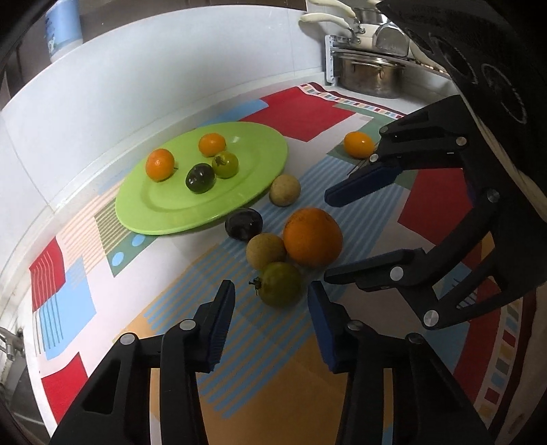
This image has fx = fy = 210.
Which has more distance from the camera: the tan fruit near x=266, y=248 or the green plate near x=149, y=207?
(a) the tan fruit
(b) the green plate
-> (b)
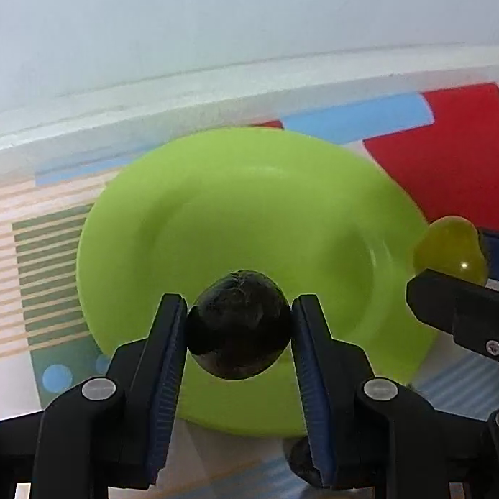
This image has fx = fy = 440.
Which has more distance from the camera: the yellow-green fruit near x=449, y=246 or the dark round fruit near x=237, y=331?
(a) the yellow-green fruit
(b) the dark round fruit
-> (a)
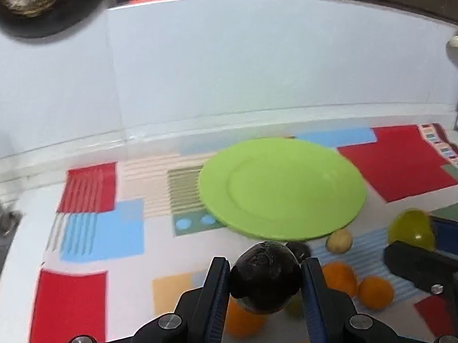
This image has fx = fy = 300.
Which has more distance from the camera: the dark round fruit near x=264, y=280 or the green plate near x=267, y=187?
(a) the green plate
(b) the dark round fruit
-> (a)
